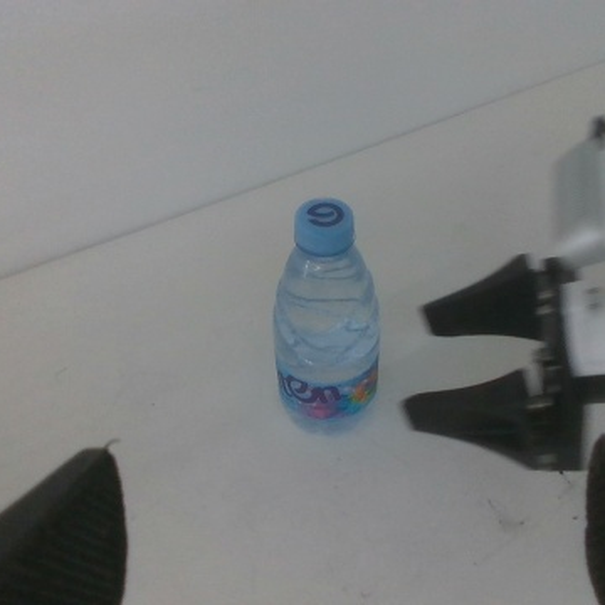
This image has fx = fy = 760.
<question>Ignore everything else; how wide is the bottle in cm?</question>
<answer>About 6.1 cm.</answer>
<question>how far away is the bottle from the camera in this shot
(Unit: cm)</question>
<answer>About 42.1 cm.</answer>
